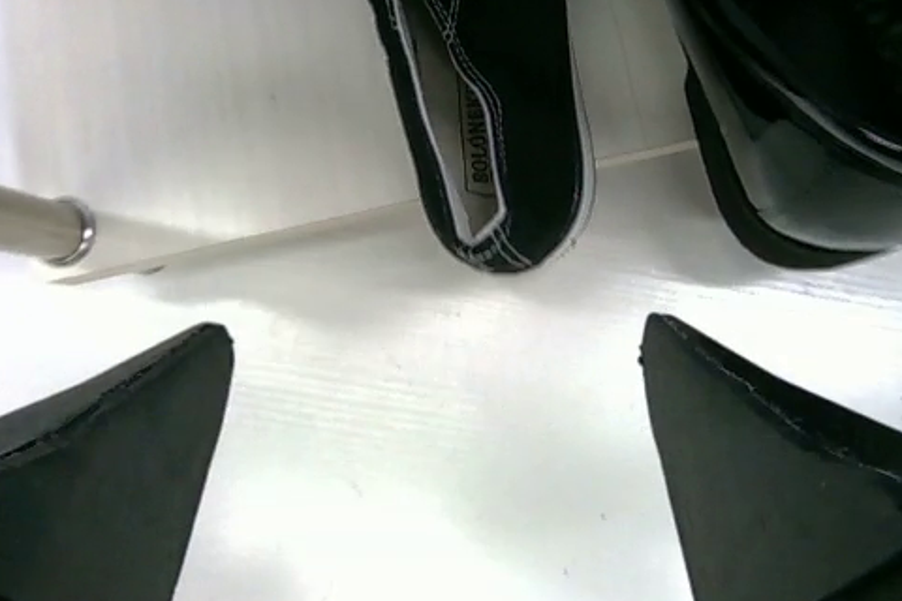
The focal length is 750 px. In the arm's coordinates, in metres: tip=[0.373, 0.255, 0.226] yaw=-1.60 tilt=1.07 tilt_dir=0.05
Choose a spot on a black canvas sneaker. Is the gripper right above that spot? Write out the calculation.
Black canvas sneaker: pixel (495, 29)
Spot straight below the gripper: (515, 364)
Error right in the image ≈ 0.006 m (measured in the arm's xy plane; from this camera angle, the point appears left of the landing spot)
Error up in the image ≈ 0.106 m
Image right, in the arm's axes = (cos(yaw), sin(yaw)) = (cos(-1.60), sin(-1.60)) = (-0.029, -1.000)
Image up, in the arm's axes = (-sin(yaw), cos(yaw)) = (1.000, -0.029)
Move = error right · image right + error up · image up = 0.006 · (-0.029, -1.000) + 0.106 · (1.000, -0.029) = (0.106, -0.009) m
Goal = tip + move = (0.373, 0.255) + (0.106, -0.009) = (0.479, 0.246) m
Distance to move = √(0.106² + (-0.009)²) = 0.106 m
Lined up (within 0.02 m)? 0.106 ≥ 0.02, so no
